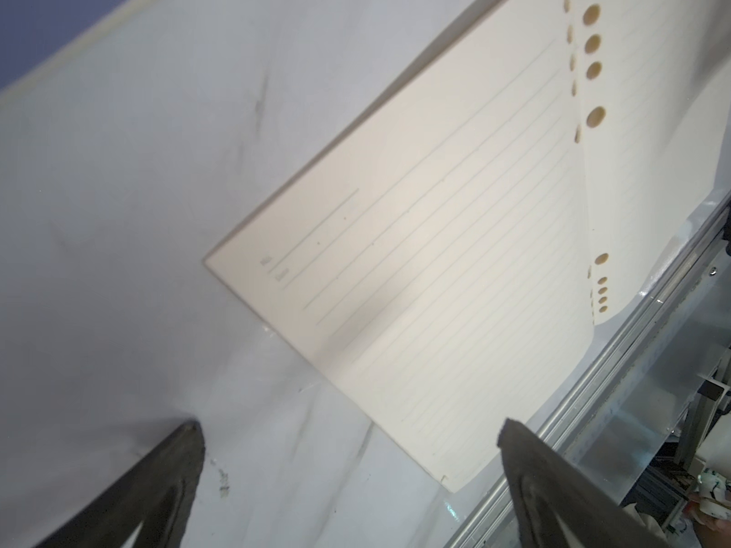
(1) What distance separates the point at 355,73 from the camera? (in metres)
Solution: Around 0.080 metres.
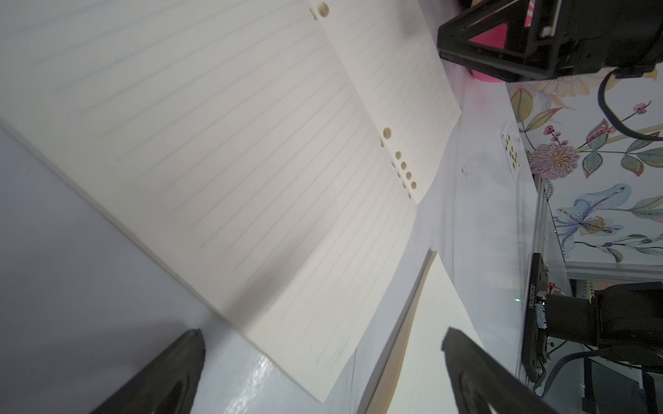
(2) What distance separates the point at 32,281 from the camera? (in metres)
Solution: Around 0.069 metres.
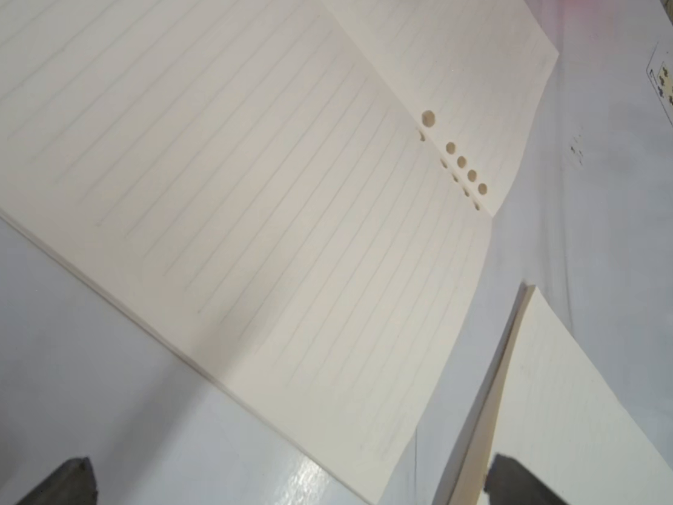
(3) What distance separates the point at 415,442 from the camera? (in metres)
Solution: Around 0.177 metres.
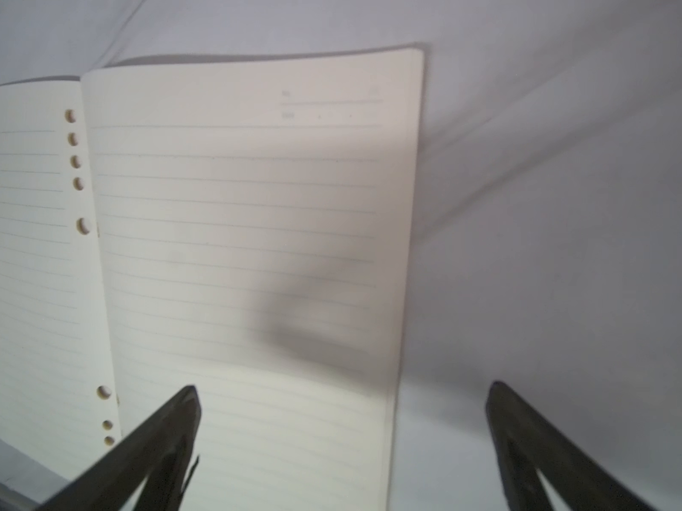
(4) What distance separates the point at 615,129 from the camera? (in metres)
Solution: Around 0.080 metres.
